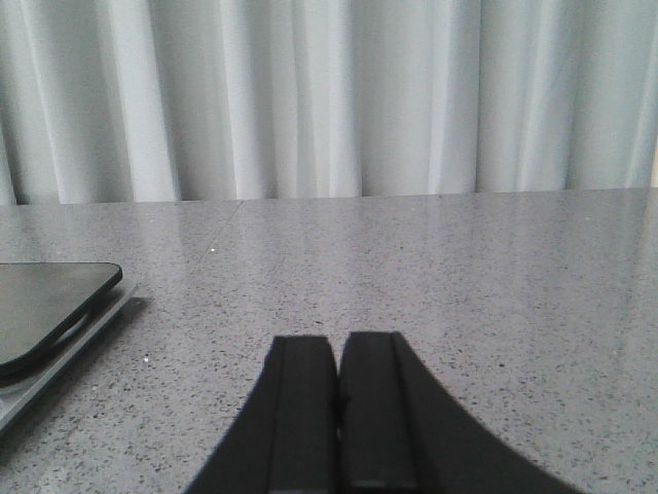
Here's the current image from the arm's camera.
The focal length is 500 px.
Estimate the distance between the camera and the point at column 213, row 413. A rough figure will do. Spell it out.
Twenty-eight centimetres.

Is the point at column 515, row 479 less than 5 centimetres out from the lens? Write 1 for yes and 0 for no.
0

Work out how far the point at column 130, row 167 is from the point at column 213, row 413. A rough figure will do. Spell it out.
Fifty-four centimetres.

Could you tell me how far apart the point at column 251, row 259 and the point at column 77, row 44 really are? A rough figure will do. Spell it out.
Forty-three centimetres.

